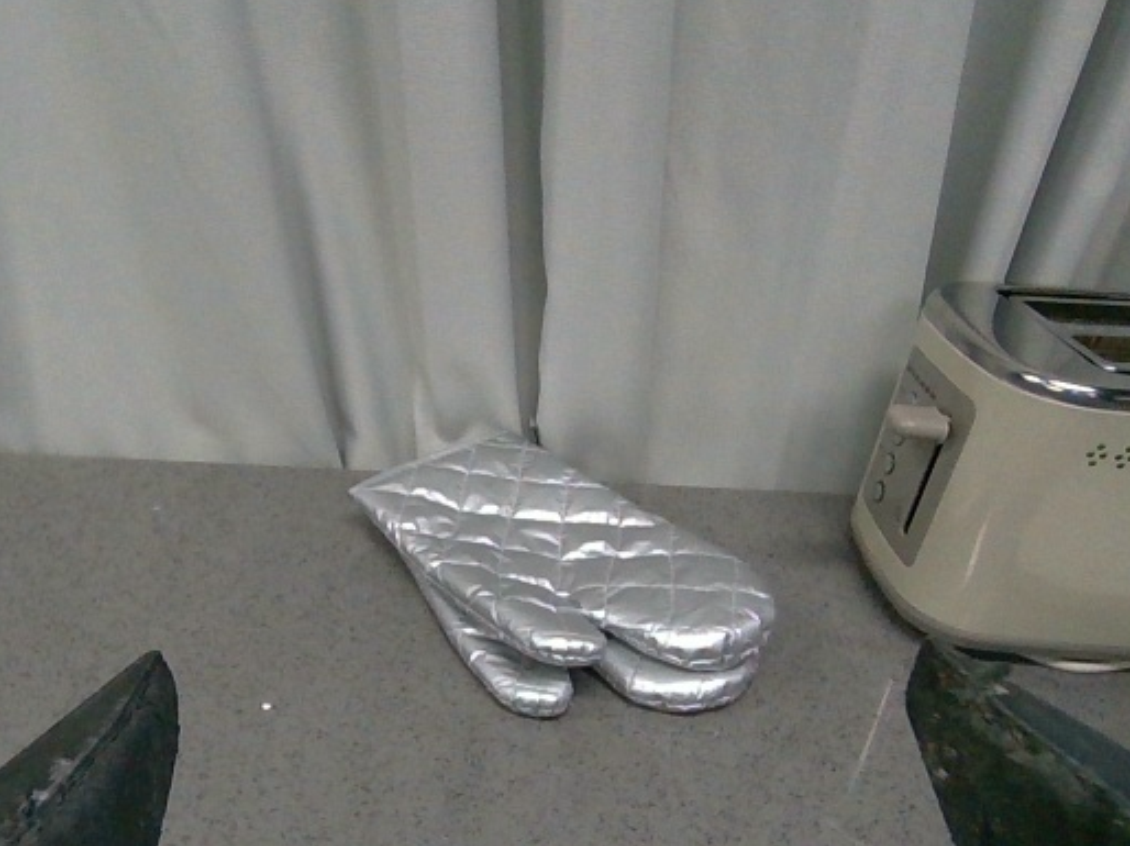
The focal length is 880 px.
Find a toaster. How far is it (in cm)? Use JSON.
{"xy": [1005, 502], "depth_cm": 47.4}
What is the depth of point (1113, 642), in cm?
50.7
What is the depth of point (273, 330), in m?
0.649
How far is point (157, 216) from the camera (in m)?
0.607
